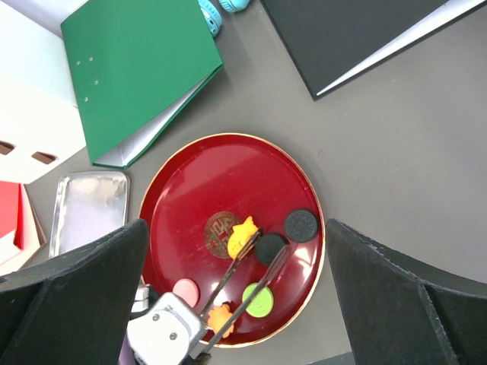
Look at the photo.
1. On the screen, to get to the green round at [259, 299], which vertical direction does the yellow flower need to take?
Down.
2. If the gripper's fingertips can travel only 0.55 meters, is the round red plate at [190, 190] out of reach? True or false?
False.
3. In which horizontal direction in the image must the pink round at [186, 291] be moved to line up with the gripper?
Right.
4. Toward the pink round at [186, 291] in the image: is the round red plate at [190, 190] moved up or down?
Down.
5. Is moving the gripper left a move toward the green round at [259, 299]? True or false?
False.
